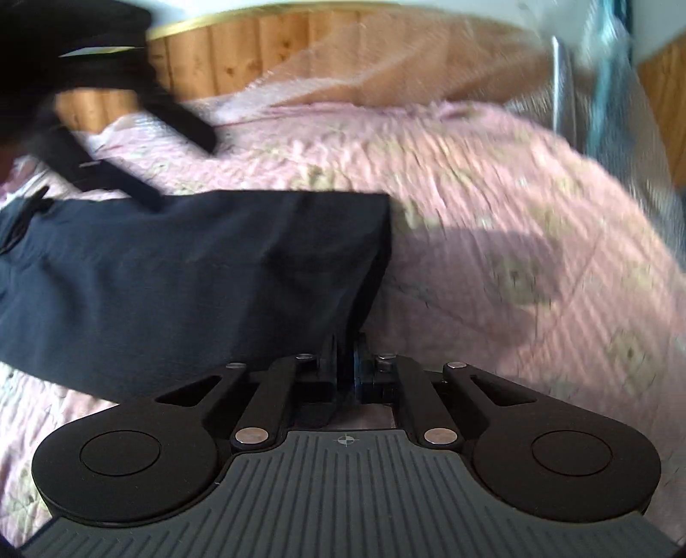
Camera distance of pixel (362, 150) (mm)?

455 millimeters.

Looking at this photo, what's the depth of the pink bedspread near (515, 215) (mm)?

336 millimeters.

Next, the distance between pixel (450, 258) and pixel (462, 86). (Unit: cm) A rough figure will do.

39 centimeters.

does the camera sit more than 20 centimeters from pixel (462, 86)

Yes.

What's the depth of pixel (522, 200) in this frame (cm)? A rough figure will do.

36 centimeters.

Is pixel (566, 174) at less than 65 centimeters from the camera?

Yes.

